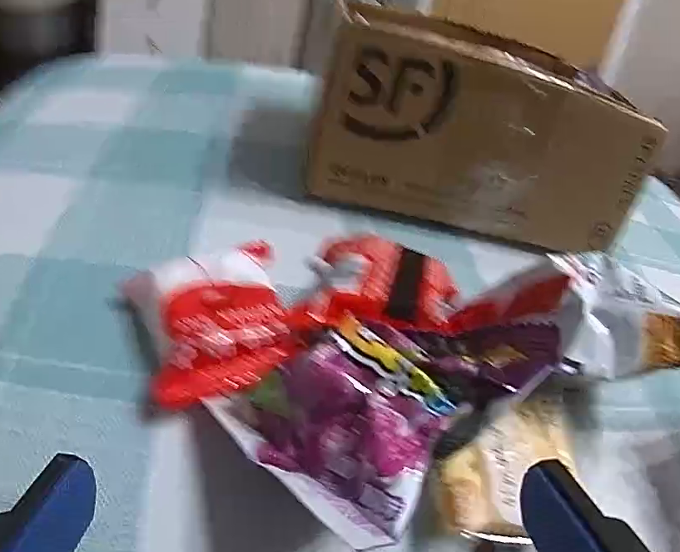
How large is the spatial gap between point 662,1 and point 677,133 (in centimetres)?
84.4

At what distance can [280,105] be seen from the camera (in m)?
0.441

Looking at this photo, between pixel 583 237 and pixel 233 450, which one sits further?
pixel 583 237

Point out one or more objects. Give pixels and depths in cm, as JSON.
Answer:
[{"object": "checked table", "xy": [7, 224], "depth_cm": 24.2}, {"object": "cardboard box", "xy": [473, 149], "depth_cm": 29.1}]

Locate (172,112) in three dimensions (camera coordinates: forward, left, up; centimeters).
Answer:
(38.9, 13.4, 13.5)

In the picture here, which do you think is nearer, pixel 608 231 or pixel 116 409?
pixel 116 409

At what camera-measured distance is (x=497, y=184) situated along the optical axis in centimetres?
30.5

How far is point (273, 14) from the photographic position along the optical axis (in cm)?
163.1

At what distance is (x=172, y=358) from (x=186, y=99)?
311mm

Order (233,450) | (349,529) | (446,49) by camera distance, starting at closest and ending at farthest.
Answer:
(349,529) < (233,450) < (446,49)

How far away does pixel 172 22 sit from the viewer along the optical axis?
1604mm

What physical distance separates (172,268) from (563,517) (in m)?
0.170

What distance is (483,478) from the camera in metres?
0.158

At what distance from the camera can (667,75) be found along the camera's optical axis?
221.7 centimetres

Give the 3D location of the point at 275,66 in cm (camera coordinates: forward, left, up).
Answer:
(176.0, 22.4, 77.2)

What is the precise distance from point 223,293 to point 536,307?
11.9 cm

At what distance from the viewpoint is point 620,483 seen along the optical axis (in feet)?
0.647

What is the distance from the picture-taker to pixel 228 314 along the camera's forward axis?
189 mm
